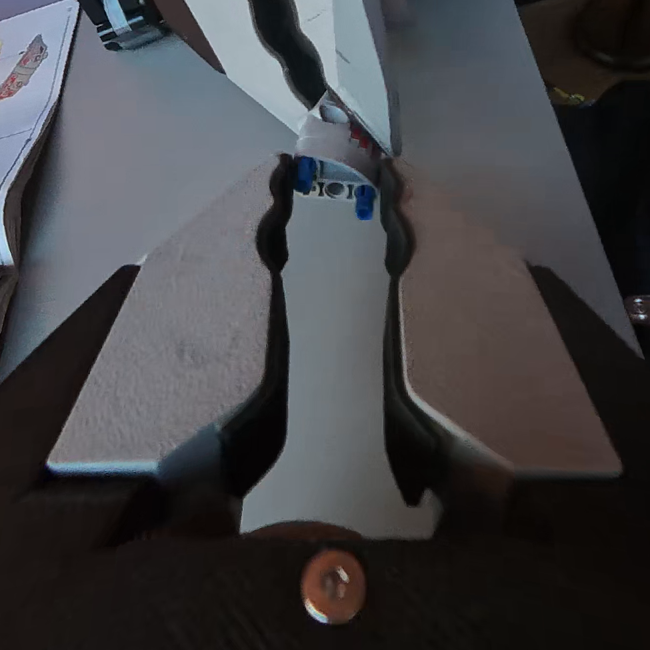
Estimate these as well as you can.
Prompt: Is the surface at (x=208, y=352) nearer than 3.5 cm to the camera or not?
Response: No

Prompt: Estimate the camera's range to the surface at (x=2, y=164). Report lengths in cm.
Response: Estimated at 24.2 cm.

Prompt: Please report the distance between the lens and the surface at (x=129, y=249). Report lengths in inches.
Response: 8.7 in from the camera.

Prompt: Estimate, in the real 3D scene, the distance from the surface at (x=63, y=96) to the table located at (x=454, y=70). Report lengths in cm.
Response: That's roughly 20.3 cm.

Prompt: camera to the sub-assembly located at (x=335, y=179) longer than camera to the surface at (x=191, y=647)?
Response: Yes

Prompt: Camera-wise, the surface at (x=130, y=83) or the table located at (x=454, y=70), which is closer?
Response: Going with the table located at (x=454, y=70).

